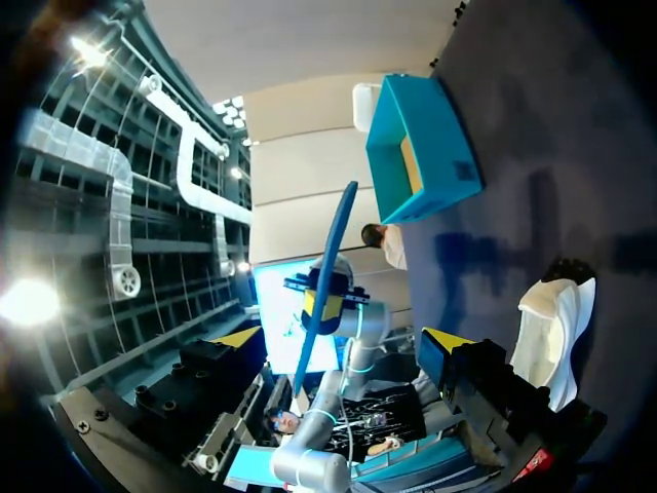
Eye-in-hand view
Input: how far away is the teal shoebox at column 421, row 143 from the camera in this shot
Output: Close to 0.35 m.
Input: how far away is the spot at column 450, row 233 from the camera in this shot
Output: Close to 0.53 m.
Input: how far away is the spot at column 219, row 86 from the camera in this shot
Output: Close to 1.02 m.
Input: how far away is the spot at column 199, row 232 from the camera in this shot
Output: Close to 4.72 m.
